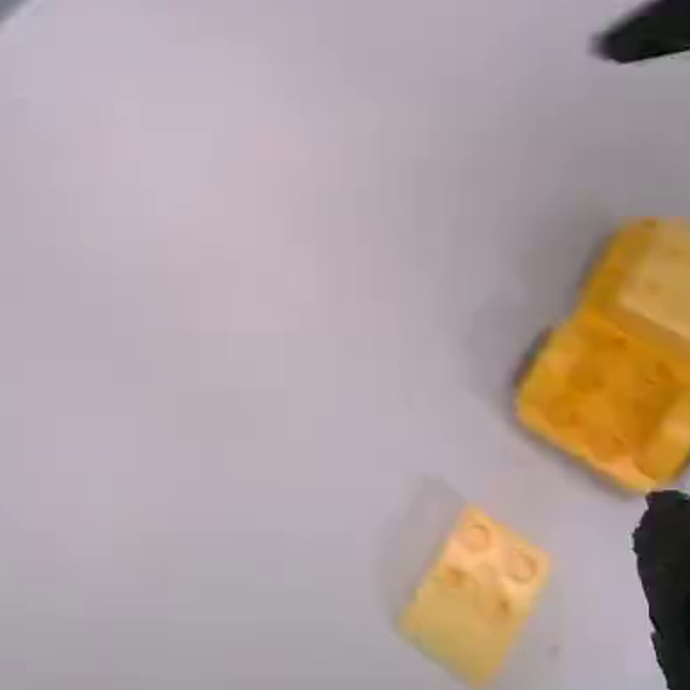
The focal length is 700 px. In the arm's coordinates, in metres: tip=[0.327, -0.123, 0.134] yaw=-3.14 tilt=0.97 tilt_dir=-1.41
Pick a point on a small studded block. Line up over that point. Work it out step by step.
Small studded block: pixel (479, 596)
Spot straight below the gripper: (407, 603)
Offset right in the picture ≈ 0.023 m
Offset up in the picture ≈ 0.001 m
Picture right, in the arm's axes = (cos(yaw), sin(yaw)) = (cos(-3.14), sin(-3.14)) = (-1.000, -0.002)
Picture up, in the arm's axes = (-sin(yaw), cos(yaw)) = (0.002, -1.000)
Move = offset right · picture right + offset up · picture up = 0.023 · (-1.000, -0.002) + 0.001 · (0.002, -1.000) = (-0.023, -0.001) m
Goal = tip + move = (0.327, -0.123) + (-0.023, -0.001) = (0.304, -0.124) m
Length of the move = √((-0.023)² + (-0.001)²) = 0.023 m
Lined up already (within 0.02 m)? 0.023 ≥ 0.02, so no
